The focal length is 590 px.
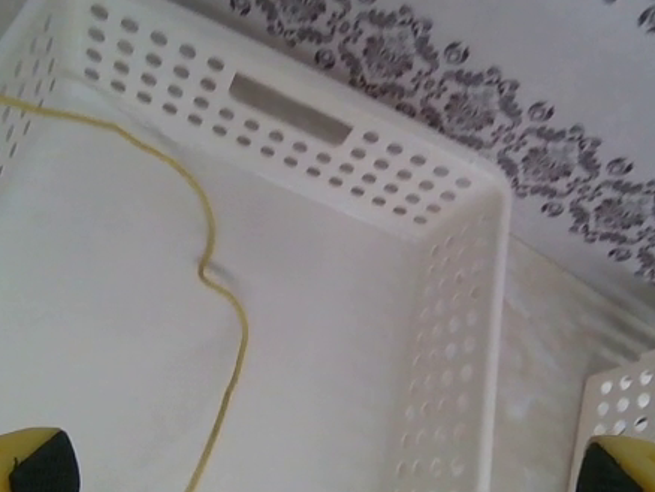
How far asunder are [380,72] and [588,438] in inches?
10.26

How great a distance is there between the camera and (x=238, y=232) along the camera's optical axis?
336 millimetres

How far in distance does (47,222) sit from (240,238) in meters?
0.101

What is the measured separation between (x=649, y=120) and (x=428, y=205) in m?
0.126

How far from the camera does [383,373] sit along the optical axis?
33.7 centimetres

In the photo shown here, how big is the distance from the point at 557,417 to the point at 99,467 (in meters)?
0.277

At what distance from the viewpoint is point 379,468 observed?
0.314m

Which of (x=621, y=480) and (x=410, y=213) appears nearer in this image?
(x=621, y=480)

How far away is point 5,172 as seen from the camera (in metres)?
0.289

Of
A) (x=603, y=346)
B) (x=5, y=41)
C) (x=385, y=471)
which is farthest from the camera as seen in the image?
(x=603, y=346)

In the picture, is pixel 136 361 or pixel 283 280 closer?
pixel 136 361

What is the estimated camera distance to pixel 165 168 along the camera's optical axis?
33.3cm

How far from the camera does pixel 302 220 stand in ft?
1.163

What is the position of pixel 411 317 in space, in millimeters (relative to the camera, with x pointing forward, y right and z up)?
(357, 51, -43)

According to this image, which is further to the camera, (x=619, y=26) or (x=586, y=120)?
(x=586, y=120)

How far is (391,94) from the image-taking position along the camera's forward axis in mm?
363

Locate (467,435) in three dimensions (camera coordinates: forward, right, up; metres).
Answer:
(0.268, 0.064, -0.086)

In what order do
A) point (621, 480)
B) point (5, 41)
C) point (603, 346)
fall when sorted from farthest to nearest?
point (603, 346) > point (5, 41) > point (621, 480)

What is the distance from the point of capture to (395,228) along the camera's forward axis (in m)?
0.371

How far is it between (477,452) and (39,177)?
0.255 meters

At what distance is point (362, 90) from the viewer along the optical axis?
36.8 centimetres

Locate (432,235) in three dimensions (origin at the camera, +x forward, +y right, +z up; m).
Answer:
(0.366, 0.065, 0.006)

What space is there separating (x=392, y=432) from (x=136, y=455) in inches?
5.27
